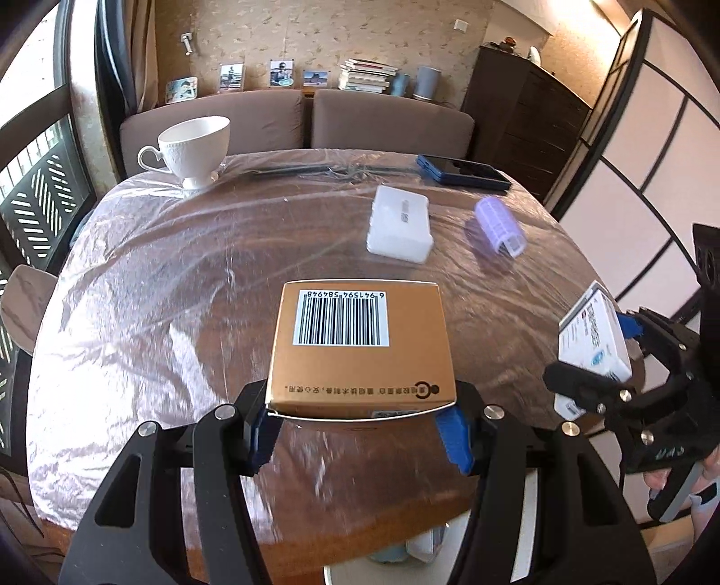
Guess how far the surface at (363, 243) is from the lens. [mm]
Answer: 242 mm
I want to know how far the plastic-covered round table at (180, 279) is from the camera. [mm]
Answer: 185 mm
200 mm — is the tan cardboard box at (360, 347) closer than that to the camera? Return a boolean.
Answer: True
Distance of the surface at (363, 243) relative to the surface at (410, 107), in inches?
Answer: 52.5 in
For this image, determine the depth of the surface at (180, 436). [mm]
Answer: 64 mm
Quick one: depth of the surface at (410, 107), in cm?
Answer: 117.1 cm
